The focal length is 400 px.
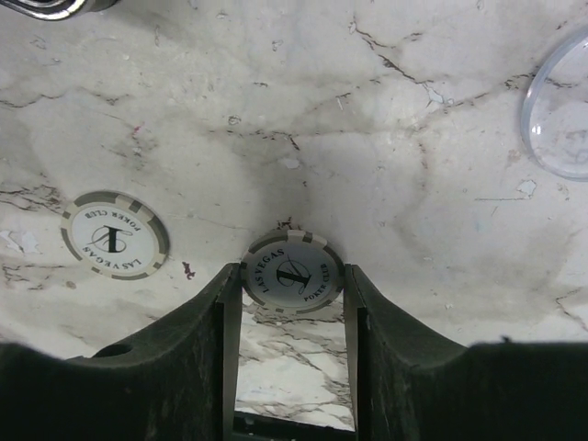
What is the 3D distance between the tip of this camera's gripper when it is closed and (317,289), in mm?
11

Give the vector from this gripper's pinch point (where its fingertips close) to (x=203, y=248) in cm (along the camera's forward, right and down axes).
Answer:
(1.0, -3.7, -0.9)

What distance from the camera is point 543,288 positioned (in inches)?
6.26

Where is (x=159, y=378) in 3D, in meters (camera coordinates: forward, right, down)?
(0.059, -0.020, 0.023)

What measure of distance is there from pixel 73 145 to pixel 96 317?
3.33 inches

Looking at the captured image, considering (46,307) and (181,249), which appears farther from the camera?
(46,307)

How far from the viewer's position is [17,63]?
12.5cm

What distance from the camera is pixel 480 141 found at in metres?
0.13

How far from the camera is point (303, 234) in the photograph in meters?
0.14

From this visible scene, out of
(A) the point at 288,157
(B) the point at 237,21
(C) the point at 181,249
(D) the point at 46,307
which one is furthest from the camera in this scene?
(D) the point at 46,307

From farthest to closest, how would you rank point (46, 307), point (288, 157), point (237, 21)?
point (46, 307), point (288, 157), point (237, 21)

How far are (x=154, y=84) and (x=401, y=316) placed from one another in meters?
0.10

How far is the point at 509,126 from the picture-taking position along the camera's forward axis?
124 millimetres

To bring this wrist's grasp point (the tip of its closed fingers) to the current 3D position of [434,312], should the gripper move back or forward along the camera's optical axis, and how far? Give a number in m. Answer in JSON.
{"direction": "forward", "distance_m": 0.021}

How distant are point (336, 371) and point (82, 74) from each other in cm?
16.3

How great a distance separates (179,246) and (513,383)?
142 mm

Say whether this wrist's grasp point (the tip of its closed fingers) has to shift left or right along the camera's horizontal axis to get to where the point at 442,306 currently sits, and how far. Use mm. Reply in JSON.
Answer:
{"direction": "right", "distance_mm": 62}

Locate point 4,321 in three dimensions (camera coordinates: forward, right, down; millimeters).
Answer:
(189, -135, 47)

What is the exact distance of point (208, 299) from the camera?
109 mm

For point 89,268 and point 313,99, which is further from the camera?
point 89,268

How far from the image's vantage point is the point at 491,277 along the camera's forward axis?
0.518 feet

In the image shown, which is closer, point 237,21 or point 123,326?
point 237,21

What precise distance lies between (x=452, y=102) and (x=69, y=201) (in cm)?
14.0

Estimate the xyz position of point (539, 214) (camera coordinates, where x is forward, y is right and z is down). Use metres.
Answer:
(0.141, 0.090, -0.002)

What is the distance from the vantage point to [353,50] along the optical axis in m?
0.12

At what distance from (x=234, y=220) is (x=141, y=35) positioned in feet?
0.22

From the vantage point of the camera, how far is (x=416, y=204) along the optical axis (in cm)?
14.2
